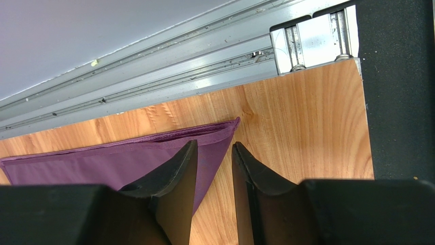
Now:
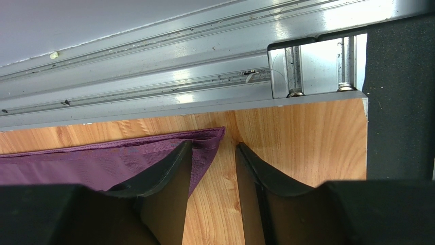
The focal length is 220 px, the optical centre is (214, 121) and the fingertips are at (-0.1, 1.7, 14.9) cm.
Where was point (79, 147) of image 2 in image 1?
[117, 142]
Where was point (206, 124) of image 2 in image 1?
[220, 100]
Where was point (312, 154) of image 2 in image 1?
[315, 118]
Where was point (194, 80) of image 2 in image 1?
[209, 67]
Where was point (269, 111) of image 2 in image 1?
[273, 81]
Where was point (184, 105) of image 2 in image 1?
[201, 89]
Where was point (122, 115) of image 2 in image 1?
[149, 104]
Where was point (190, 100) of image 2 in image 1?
[206, 85]
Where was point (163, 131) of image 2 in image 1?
[184, 112]
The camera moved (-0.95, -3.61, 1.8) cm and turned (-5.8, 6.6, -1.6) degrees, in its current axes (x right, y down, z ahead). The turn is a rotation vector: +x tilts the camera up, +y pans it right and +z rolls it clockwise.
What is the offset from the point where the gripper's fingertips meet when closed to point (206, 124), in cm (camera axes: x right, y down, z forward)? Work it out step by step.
Same point in image 1: (220, 100)
Lens distortion: small
Without the rotation = (220, 100) rotated by (5.8, -6.6, 1.6) degrees = (195, 77)
Shift in y = 77 - 124 = -47 px
Pixels from centre = 77 - 121 = -44 px
Depth = (focal length * move down - pixels from centre * move ahead) / shift = (220 * (-3.61) - (-44) * 1.8) / (-47) = (-794.2 - (-79.2)) / (-47) = -715 / (-47) = 15.2 cm
Right of the camera = (x - centre x) * depth / focal length = (206 - 214) * 15.2 / 220 = -0.6 cm
Down from the camera = (y - centre y) * depth / focal length = (124 - 121) * 15.2 / 220 = 0.2 cm
Offset = (right, down, depth) - fingertips = (-0.6, 0.2, 15.2) - (-0.1, 1.7, 14.9) = (-0.5, -1.5, 0.3) cm
Between the fingers? maybe
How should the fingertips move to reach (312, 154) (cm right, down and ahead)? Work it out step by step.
Same point in image 1: (315, 118)
Lens distortion: small
Without the rotation = (315, 118) rotated by (5.8, -6.6, 1.6) degrees = (287, 99)
Shift in y = 99 - 154 = -55 px
Pixels from centre = 99 - 121 = -22 px
Depth = (focal length * move down - pixels from centre * move ahead) / shift = (220 * (-3.61) - (-22) * 1.8) / (-55) = (-794.2 - (-39.6)) / (-55) = -754.6 / (-55) = 13.7 cm
Right of the camera = (x - centre x) * depth / focal length = (312 - 214) * 13.7 / 220 = 6.1 cm
Down from the camera = (y - centre y) * depth / focal length = (154 - 121) * 13.7 / 220 = 2.1 cm
Offset = (right, down, depth) - fingertips = (6.1, 2.1, 13.7) - (-0.1, 1.7, 14.9) = (6.2, 0.4, -1.2) cm
Between the fingers? no
